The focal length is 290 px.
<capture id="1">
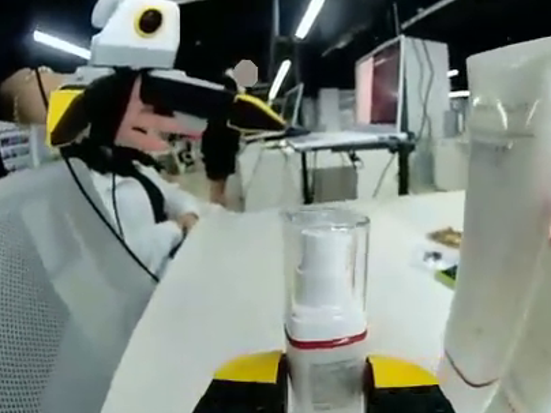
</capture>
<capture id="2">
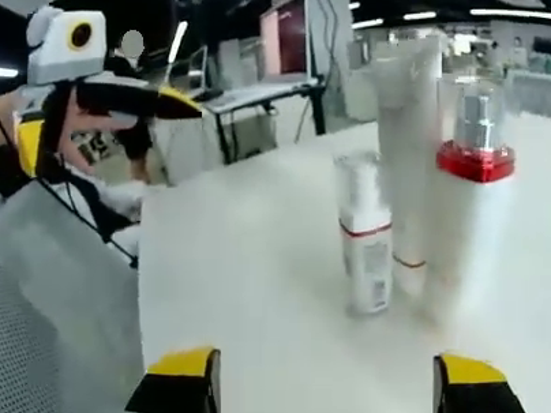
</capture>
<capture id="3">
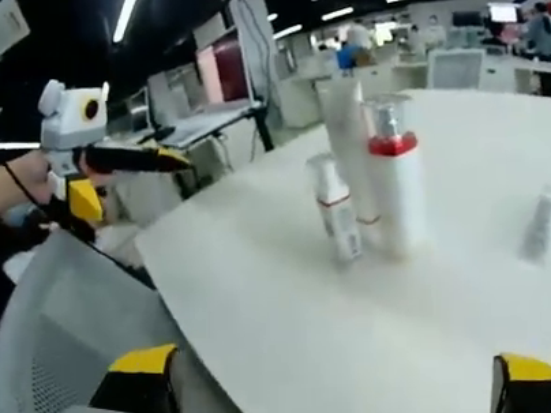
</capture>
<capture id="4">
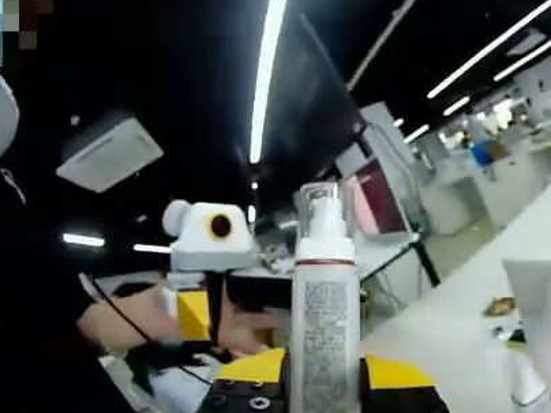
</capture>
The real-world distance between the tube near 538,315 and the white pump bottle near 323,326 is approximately 18.9 cm.
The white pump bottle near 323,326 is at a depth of 10.2 cm.
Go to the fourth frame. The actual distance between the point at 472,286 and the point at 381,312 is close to 172.1 cm.
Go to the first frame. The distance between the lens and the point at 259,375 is 8.3 cm.
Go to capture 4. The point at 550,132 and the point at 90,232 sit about 641.4 cm from each other.
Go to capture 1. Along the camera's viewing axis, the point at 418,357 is 15.7 cm out.
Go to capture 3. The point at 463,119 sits 59.6 cm from the camera.
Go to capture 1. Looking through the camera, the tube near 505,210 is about 8.2 cm away.
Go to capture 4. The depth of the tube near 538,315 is 14.1 cm.
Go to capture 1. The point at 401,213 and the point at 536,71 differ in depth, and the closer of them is the point at 536,71.
